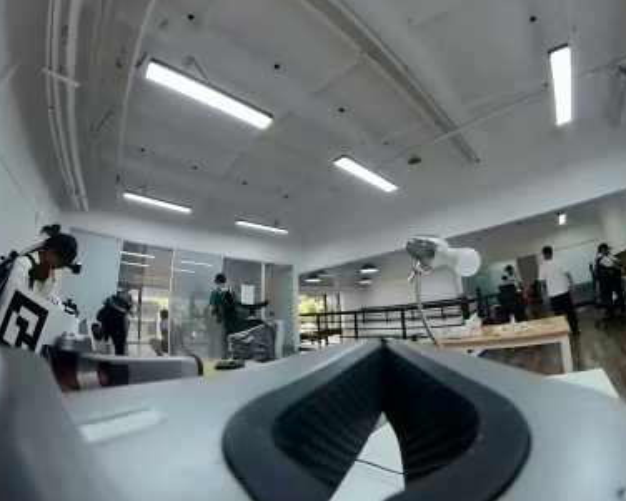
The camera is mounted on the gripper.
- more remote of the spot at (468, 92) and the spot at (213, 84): spot at (213, 84)
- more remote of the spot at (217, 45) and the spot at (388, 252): spot at (388, 252)
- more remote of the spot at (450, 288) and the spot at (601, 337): spot at (450, 288)
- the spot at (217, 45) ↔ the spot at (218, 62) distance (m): 0.23
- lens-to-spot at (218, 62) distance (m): 2.46
